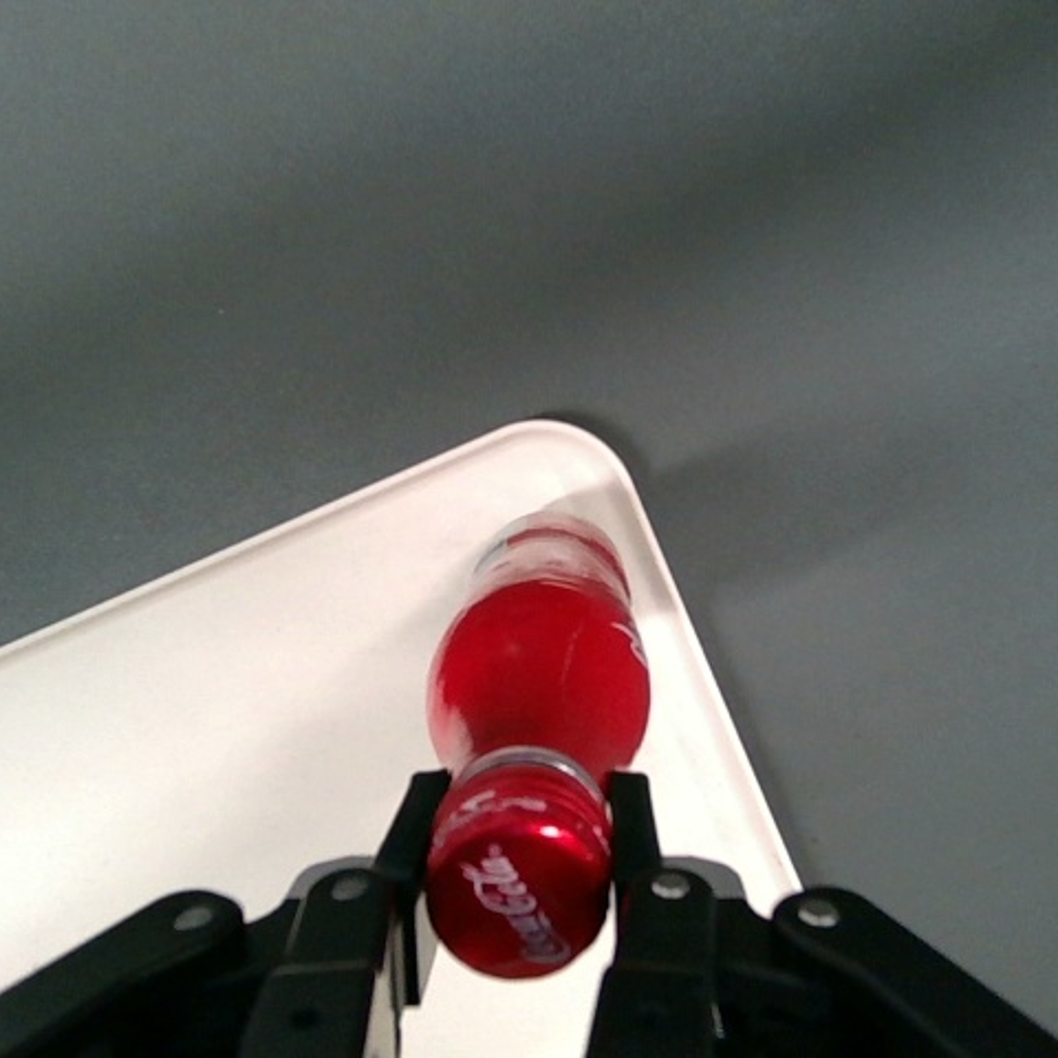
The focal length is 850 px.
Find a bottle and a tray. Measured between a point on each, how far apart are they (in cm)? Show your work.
Bottle: at (541, 677), depth ≈ 16.0 cm
Tray: at (217, 728), depth ≈ 32.7 cm
Gap across the image ≈ 14.0 cm
Depth gap = 32.7 - 16.0 = 16.7 cm
Distance = √(gap across the image² + depth gap²) = √(14.0² + 16.7²) = 21.8 cm
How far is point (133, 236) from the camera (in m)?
0.295
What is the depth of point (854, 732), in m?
0.330
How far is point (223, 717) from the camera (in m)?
0.327
